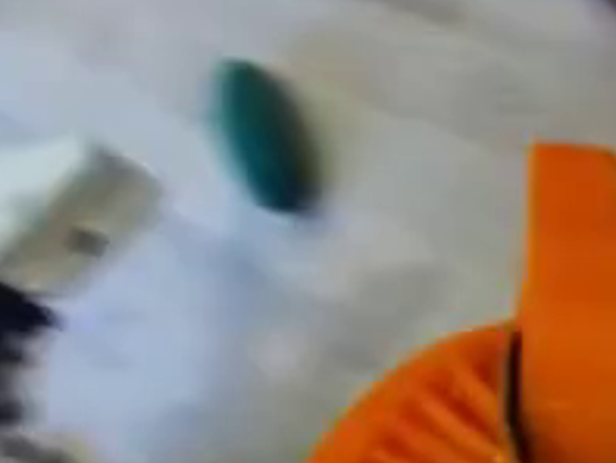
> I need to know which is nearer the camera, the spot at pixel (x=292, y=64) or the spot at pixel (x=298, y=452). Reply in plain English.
The spot at pixel (x=298, y=452) is closer.
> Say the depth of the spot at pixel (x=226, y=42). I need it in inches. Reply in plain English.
Depth: 26.2 in.
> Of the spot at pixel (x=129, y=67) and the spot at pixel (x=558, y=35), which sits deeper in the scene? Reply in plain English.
My answer is the spot at pixel (x=129, y=67).
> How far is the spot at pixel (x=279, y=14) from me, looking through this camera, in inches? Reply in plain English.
Close to 25.2 in.
